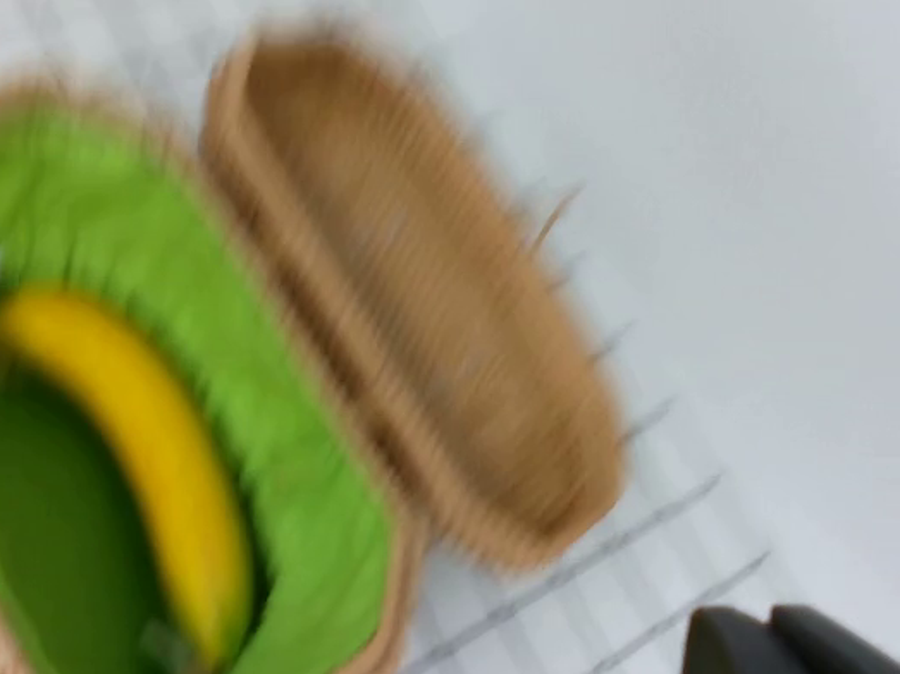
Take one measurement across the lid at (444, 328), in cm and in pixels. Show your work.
True size ≈ 28.1 cm
Edge pixels: (269, 33), (571, 542)
Size in pixels = sqrt((571 - 269)^2 + (542 - 33)^2) = 592 px
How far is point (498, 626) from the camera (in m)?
0.53
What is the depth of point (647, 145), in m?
0.61
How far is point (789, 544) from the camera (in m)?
0.60
